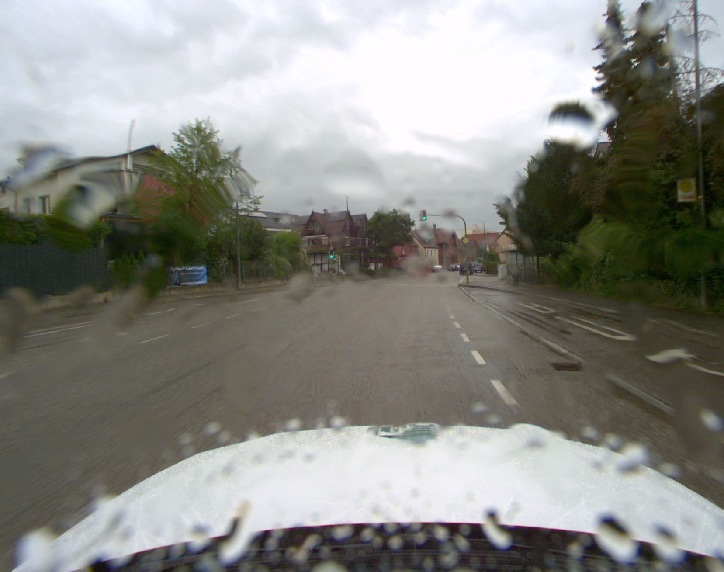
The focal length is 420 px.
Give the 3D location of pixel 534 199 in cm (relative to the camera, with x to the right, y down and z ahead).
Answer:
(884, -435, 2069)

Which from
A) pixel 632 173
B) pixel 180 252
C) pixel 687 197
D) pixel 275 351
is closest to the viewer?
pixel 275 351

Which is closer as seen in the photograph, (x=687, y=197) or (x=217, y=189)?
(x=687, y=197)

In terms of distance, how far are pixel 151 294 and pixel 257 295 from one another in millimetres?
5192

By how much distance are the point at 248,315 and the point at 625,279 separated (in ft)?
42.6

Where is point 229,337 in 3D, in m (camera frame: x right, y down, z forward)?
(-2.90, 1.11, 9.76)

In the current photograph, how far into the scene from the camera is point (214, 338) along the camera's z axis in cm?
949

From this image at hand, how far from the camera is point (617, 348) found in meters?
7.24

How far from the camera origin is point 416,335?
9.70 metres

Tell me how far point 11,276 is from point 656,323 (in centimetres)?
1776

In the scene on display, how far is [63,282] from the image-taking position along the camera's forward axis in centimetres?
1538

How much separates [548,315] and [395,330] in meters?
5.00

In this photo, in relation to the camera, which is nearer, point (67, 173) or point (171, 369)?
point (171, 369)

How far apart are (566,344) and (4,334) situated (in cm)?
1187

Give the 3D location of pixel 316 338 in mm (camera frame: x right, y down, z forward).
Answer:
(-940, 1134, 9507)

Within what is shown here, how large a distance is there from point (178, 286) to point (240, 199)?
8021 mm

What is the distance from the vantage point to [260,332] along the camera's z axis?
10.4m

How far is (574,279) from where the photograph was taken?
20064mm

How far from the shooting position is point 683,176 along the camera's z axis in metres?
10.2

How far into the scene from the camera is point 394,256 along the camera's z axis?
78299mm

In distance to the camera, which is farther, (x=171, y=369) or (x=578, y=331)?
(x=578, y=331)

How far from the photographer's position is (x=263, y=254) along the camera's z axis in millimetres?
30943

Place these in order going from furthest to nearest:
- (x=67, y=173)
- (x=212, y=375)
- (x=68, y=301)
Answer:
(x=67, y=173), (x=68, y=301), (x=212, y=375)
